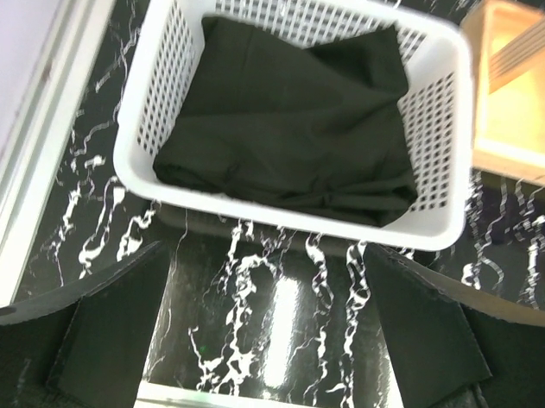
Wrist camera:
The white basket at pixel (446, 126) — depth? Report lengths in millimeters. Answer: 381 millimeters
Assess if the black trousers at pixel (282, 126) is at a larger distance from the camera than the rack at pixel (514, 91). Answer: nope
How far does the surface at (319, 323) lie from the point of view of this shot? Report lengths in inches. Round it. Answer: 16 inches
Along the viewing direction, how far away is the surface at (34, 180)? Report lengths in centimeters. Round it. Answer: 38 centimeters
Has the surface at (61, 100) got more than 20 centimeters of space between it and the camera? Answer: yep
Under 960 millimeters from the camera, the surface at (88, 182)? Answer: yep
